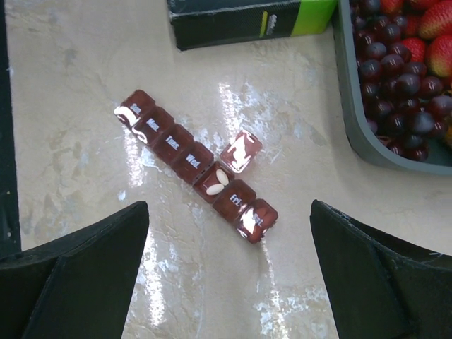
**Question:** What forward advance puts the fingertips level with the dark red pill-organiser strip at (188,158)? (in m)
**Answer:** 0.108 metres.

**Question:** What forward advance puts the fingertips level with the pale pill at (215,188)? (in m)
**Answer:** 0.090 metres.

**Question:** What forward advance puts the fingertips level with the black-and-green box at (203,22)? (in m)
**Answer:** 0.228 metres.

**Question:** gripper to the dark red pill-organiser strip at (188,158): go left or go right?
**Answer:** Left.

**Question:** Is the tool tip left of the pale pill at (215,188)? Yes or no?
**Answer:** No.

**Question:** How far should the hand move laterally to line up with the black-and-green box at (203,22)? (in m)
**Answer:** Left 0.029 metres.

